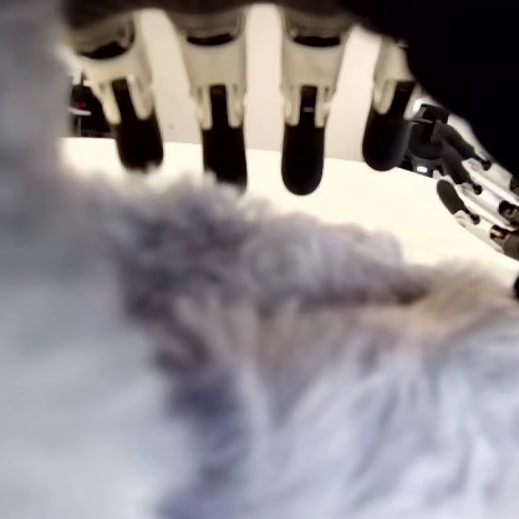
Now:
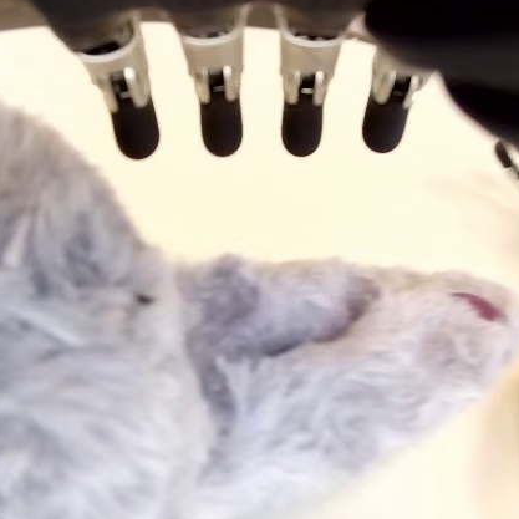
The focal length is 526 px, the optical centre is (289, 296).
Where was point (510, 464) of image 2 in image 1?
out of view
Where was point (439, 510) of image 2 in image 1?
out of view
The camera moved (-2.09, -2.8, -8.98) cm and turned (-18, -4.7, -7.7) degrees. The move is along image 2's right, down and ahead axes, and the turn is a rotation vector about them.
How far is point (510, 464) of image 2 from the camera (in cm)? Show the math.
In image 1: out of view, so can't triangulate
Depth ≈ 16.5 cm
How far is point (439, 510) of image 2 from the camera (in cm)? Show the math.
In image 1: out of view, so can't triangulate
Depth ≈ 14.4 cm
